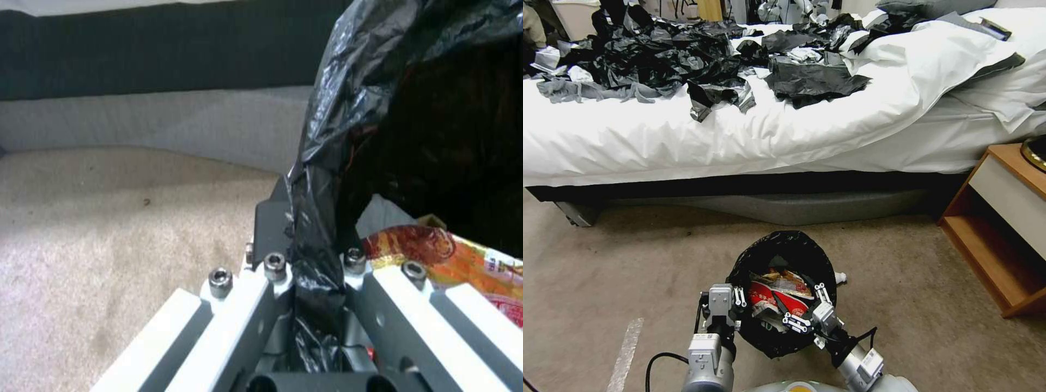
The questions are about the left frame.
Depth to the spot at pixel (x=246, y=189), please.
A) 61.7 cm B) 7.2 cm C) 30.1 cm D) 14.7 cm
A

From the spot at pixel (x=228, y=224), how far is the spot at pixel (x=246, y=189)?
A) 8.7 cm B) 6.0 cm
A

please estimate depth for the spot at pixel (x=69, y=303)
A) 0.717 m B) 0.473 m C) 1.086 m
B

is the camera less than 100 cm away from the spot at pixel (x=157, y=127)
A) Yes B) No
A

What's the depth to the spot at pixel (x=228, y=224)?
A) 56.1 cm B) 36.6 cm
A

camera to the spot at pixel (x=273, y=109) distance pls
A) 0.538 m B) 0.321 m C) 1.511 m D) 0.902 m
A

